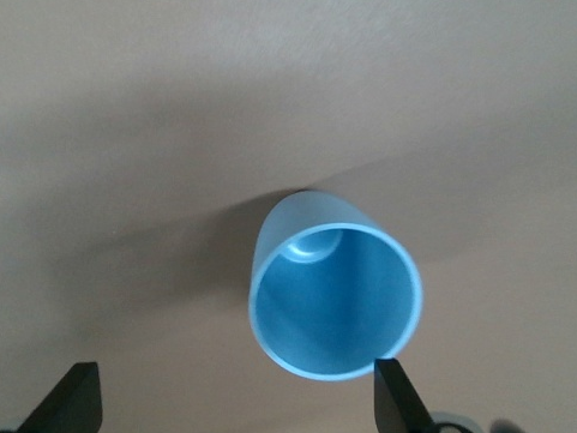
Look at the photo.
depth reading for the cup located at (335, 302) (inches) ... 11
viewer distance to the point at (313, 266) (inches) ... 12
Distance (the point at (242, 418), the point at (307, 94)) (inches) ... 10
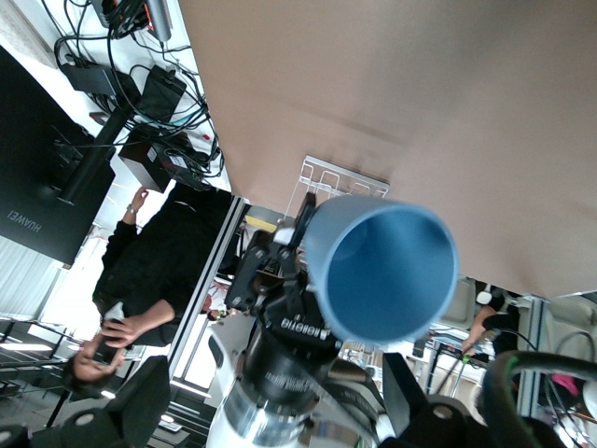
depth reading for the rack located at (340, 178) (inches) ... 37
viewer distance to the point at (383, 366) (inches) ... 6
Distance (the rack located at (340, 178), the person located at (140, 280)) (inches) ... 36
